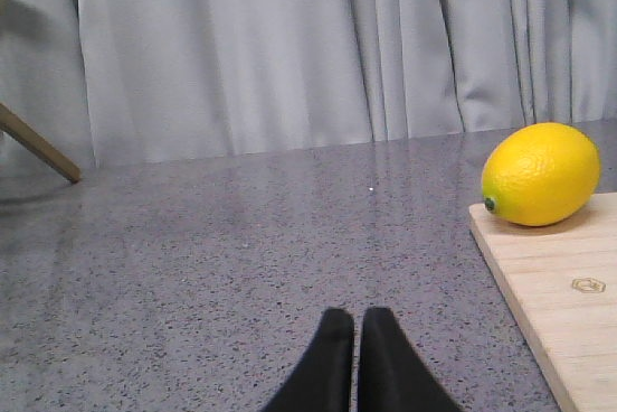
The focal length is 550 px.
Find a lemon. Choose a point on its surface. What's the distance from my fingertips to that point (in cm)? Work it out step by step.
Where the fingertips would meet: at (356, 346), depth ≈ 11.6 cm
Lemon: at (540, 172), depth ≈ 35.0 cm
Ahead = object depth - fingertip depth = 35.0 - 11.6 = 23.4 cm
Right of the fingertips ≈ 11.6 cm
Down from the fingertips ≈ -4.4 cm
Straight-line distance = √(ahead² + right² + down²) = √(23.4² + 11.6² + (-4.4)²) = 26.5 cm
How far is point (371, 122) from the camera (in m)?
0.747
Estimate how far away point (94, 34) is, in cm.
67.7
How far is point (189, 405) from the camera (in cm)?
26.9
